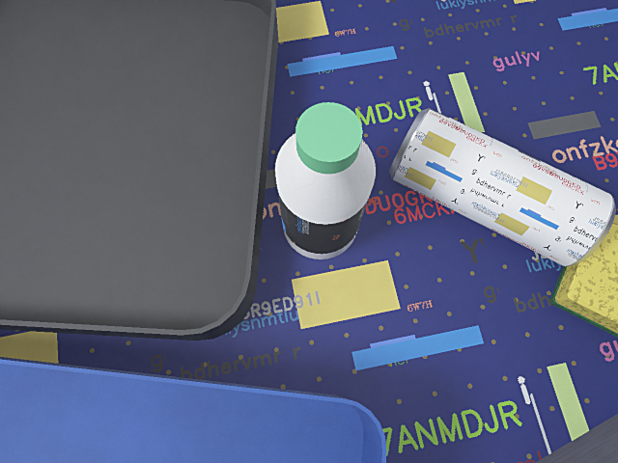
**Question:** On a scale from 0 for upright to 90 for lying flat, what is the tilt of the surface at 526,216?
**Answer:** Approx. 42 deg.

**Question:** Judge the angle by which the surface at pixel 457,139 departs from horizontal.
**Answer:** Approx. 6 deg.

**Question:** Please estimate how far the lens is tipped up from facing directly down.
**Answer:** Approx. 17 deg.

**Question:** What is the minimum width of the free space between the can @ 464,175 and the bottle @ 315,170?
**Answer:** Approx. 3 cm.

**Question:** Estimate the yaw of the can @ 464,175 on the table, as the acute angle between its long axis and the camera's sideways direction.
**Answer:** Approx. 29 deg.

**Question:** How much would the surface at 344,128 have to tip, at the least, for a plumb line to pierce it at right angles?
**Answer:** Approx. 0 deg.

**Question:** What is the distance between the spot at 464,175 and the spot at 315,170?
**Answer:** Approx. 12 cm.

